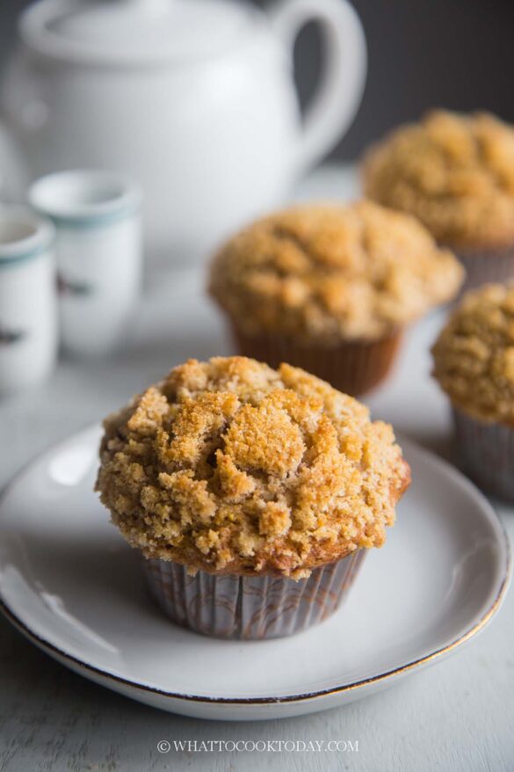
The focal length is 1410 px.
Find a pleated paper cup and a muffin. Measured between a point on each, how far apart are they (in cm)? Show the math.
Pleated paper cup: at (250, 599), depth: about 35.9 cm
Muffin: at (249, 494), depth: about 35.0 cm
Difference in the image plane: about 2.7 cm
Depth difference = 35.9 - 35.0 = 0.9 cm
Straight-line distance = sqrt(difference in the image plane^2 + depth difference^2) = sqrt(2.7^2 + 0.9^2) = 2.8 cm
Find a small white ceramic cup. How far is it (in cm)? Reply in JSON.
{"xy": [94, 254], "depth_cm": 49.4}
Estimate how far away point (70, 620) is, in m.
0.367
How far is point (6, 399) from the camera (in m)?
0.489
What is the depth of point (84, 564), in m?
0.389
